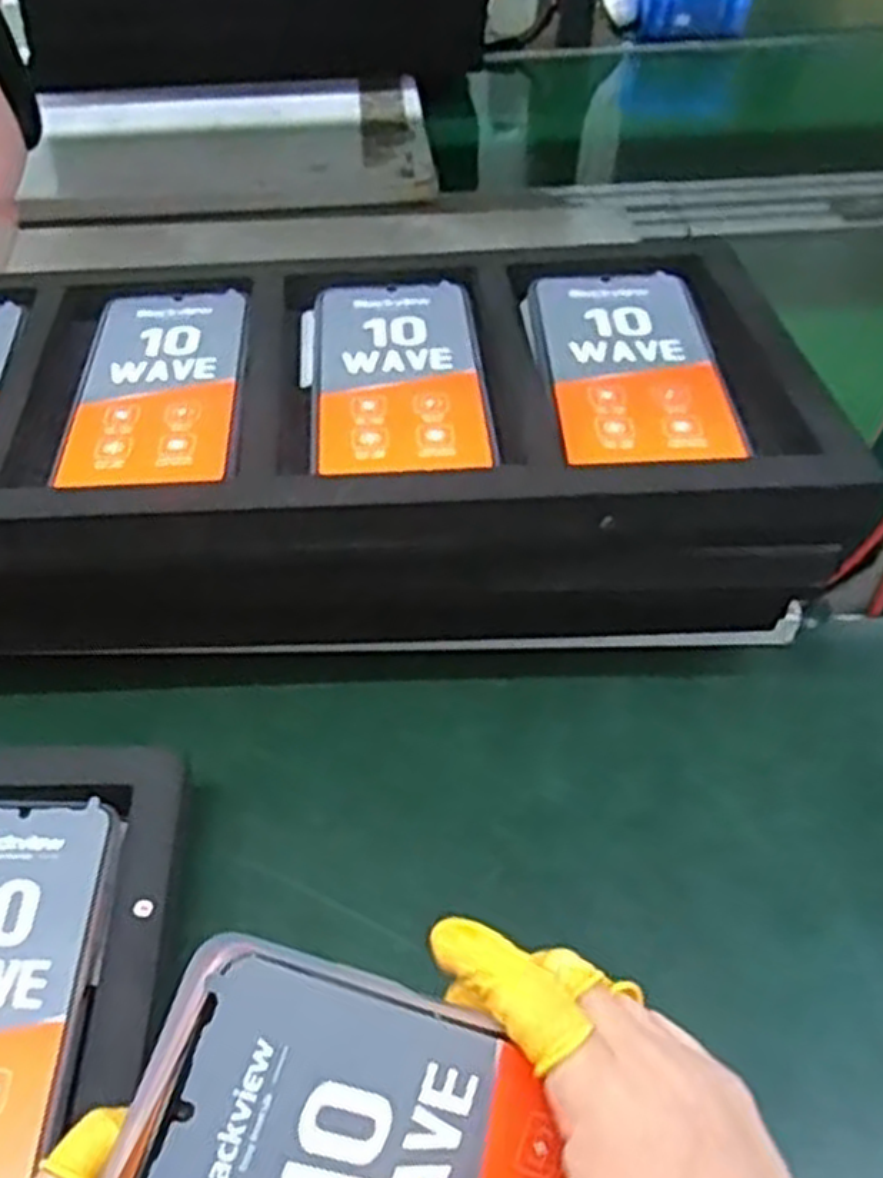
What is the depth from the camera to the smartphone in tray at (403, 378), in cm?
48.0
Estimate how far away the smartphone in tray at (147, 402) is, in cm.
48.5
